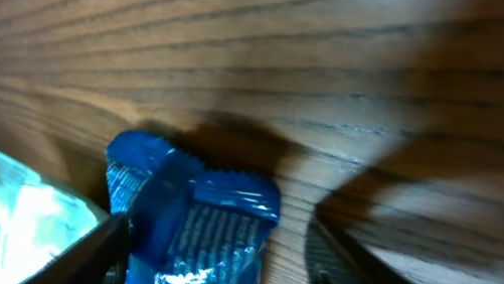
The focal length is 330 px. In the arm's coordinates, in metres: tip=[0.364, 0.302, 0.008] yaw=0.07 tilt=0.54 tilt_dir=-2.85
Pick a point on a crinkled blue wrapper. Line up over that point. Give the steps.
Crinkled blue wrapper: pixel (203, 213)
Going straight down, the gripper lands at: (216, 229)
Gap right in the picture ~ -0.002 m
Gap up in the picture ~ 0.008 m
Picture right, in the arm's axes = (cos(yaw), sin(yaw)) = (cos(0.07), sin(0.07)) = (0.998, 0.070)
Picture up, in the arm's axes = (-sin(yaw), cos(yaw)) = (-0.070, 0.998)
Move = gap right * picture right + gap up * picture up = -0.002 * (0.998, 0.070) + 0.008 * (-0.070, 0.998) = (-0.003, 0.008) m
Goal = tip + move = (0.364, 0.302) + (-0.003, 0.008) = (0.361, 0.310) m
Length of the move = sqrt((-0.003)**2 + 0.008**2) = 0.009 m
Lined up before moving (within 0.02 m)? 0.009 < 0.02, so yes
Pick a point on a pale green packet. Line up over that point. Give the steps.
Pale green packet: pixel (37, 216)
Going straight down, the gripper lands at: (216, 229)
Gap right in the picture ~ -0.074 m
Gap up in the picture ~ -0.025 m, after correcting for the viewing angle (in raw pixels, the point is above the landing spot)
Picture right, in the arm's axes = (cos(yaw), sin(yaw)) = (cos(0.07), sin(0.07)) = (0.998, 0.070)
Picture up, in the arm's axes = (-sin(yaw), cos(yaw)) = (-0.070, 0.998)
Move = gap right * picture right + gap up * picture up = -0.074 * (0.998, 0.070) + (-0.025) * (-0.070, 0.998) = (-0.072, -0.030) m
Goal = tip + move = (0.364, 0.302) + (-0.072, -0.030) = (0.292, 0.272) m
Length of the move = sqrt((-0.072)**2 + (-0.030)**2) = 0.078 m
Lined up before moving (within 0.02 m)? 0.078 >= 0.02, so no
